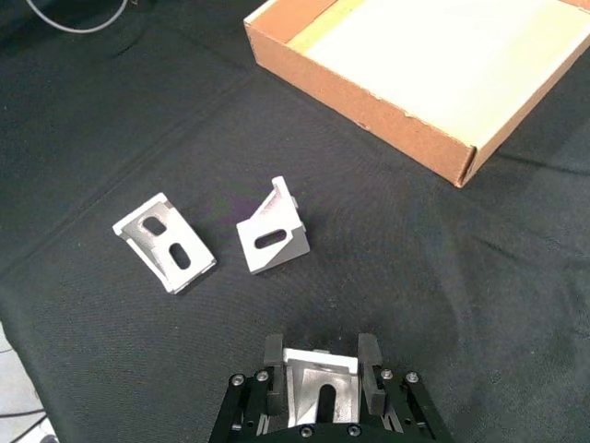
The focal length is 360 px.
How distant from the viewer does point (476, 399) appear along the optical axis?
0.185 meters

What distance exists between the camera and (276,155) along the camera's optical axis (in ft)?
0.878

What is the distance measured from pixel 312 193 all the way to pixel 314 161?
27 mm

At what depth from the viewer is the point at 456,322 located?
202 mm

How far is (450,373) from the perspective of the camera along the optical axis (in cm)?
19.2

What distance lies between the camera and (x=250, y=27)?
27.8 cm

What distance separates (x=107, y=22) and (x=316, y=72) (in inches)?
9.66

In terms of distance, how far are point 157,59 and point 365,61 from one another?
0.191 m

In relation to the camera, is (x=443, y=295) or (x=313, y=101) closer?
(x=443, y=295)

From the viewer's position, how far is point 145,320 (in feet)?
0.749

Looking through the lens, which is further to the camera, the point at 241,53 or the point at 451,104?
the point at 241,53

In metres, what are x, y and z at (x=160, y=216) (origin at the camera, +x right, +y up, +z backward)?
(-0.082, 0.004, -0.221)

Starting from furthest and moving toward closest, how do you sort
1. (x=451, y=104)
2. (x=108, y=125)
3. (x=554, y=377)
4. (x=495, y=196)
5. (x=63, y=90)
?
(x=63, y=90) → (x=108, y=125) → (x=451, y=104) → (x=495, y=196) → (x=554, y=377)

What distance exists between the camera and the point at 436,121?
261 mm

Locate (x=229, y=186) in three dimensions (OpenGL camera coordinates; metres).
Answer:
(-0.047, 0.025, -0.261)

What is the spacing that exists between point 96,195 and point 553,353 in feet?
1.030

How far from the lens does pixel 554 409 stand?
17.9 centimetres

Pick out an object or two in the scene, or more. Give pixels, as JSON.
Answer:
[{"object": "angle iron", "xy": [318, 395]}]
